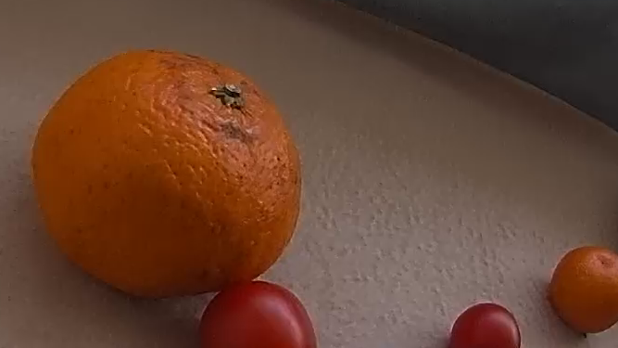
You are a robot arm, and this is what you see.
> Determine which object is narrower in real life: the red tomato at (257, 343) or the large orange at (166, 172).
the red tomato
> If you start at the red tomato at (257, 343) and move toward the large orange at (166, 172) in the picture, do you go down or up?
up
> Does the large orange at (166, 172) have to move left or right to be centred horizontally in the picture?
right
